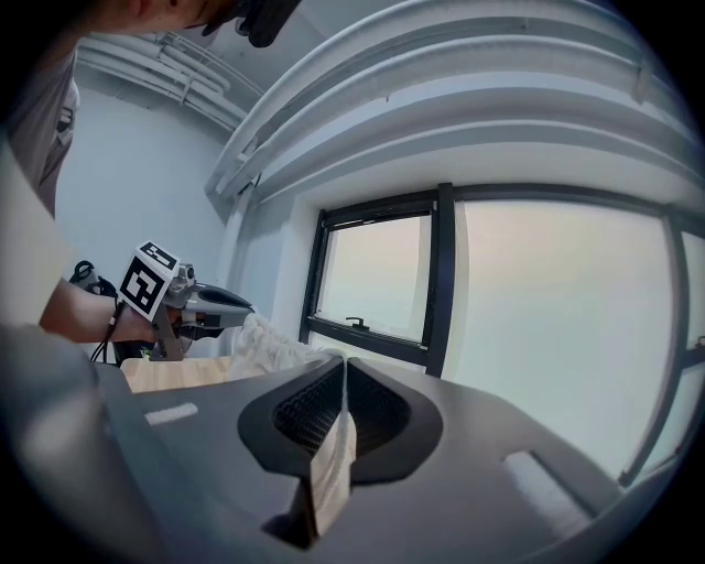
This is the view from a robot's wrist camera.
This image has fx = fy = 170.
Where along the depth axis is the surface at [499, 305], counting from the camera in cm? A rough figure will do.
=> approximately 61 centimetres
Please verify whether the lens is less than 40 centimetres from the surface at [472, 305].
=> no
Let me know the depth of the surface at [250, 175]. Give it in cm. A rough figure will do.
=> approximately 107 centimetres
What's the range from the camera to the surface at [311, 153] in cm? A rough figure will do.
=> approximately 94 centimetres
